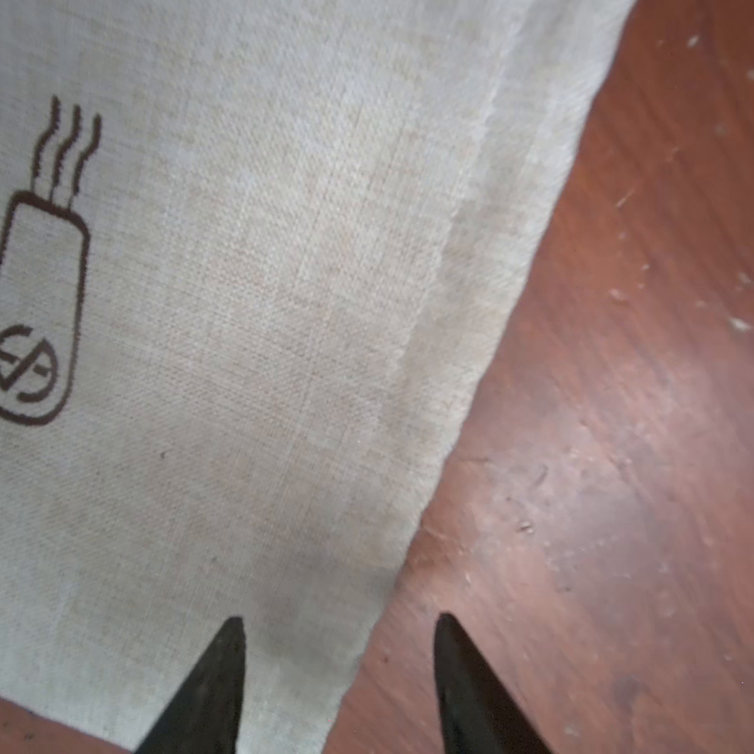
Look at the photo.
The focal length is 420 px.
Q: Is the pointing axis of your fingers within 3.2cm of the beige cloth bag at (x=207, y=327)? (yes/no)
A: no
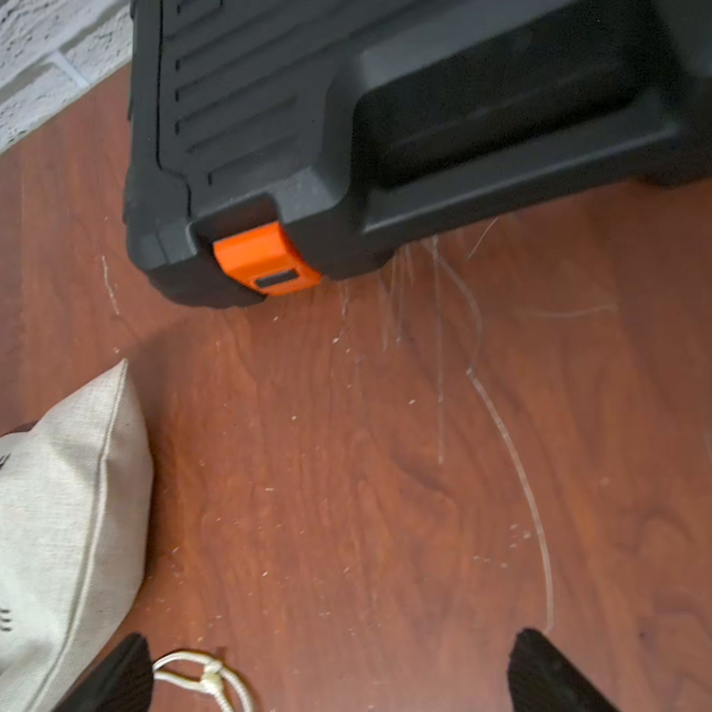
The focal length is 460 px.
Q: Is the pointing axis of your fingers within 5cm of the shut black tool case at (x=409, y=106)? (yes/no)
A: no
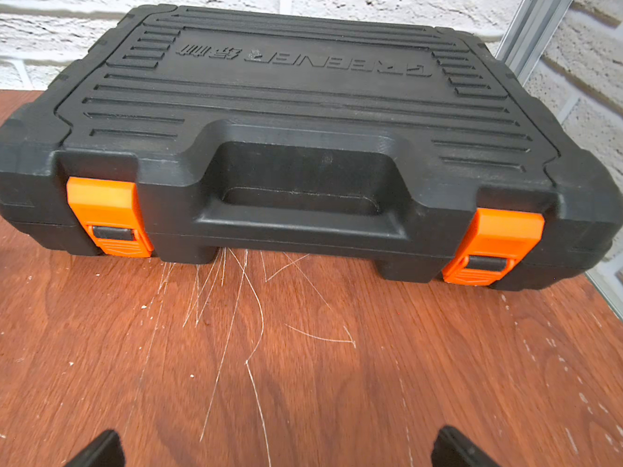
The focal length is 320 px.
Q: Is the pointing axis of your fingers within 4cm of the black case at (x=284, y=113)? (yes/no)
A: no
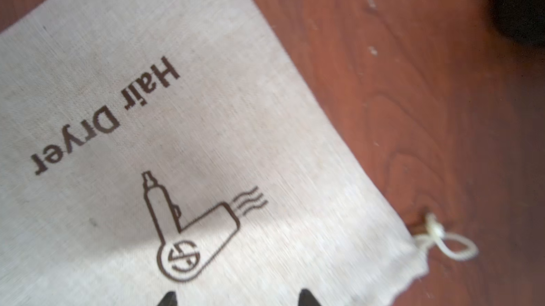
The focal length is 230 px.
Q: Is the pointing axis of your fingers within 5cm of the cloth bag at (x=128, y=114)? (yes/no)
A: no
